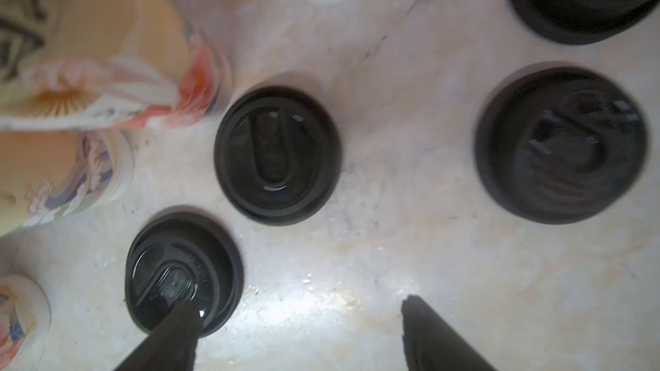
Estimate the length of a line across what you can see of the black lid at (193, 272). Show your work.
True size ~ 8.7 cm
Endpoints: (125, 268), (243, 276)
Apparent size = sqrt((243 - 125)**2 + (276 - 268)**2) = 118 px
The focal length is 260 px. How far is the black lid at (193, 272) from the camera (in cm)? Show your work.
Depth = focal length * true size / apparent size = 260 * 8.7 / 118 = 19.2 cm
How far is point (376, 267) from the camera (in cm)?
18.7
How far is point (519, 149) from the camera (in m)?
0.155
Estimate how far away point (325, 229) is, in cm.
18.8
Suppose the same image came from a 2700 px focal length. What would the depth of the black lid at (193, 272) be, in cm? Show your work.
Depth = focal length * true size / apparent size = 2700 * 8.7 / 118 = 199.1 cm
